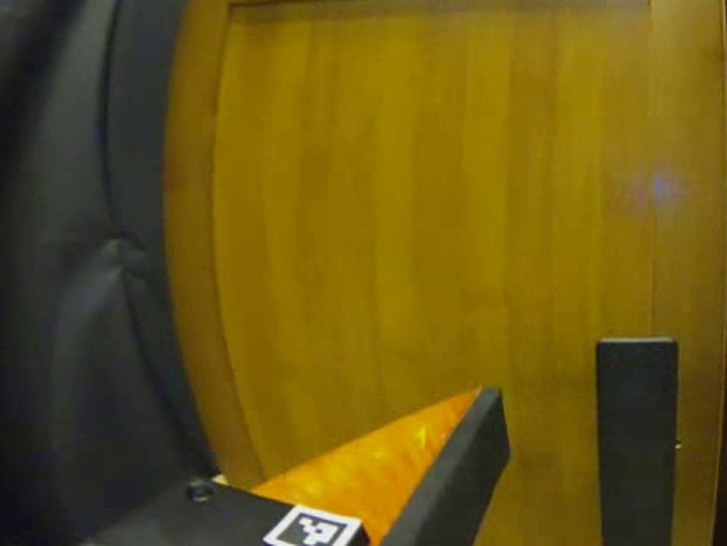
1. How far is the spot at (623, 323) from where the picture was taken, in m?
About 0.212 meters.
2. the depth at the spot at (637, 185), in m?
About 0.197 meters.
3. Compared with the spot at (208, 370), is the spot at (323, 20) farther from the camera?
Nope.
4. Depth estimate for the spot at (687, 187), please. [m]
About 0.189 meters.
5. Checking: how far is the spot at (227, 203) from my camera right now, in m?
About 0.271 meters.
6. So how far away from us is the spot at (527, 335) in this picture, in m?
About 0.230 meters.
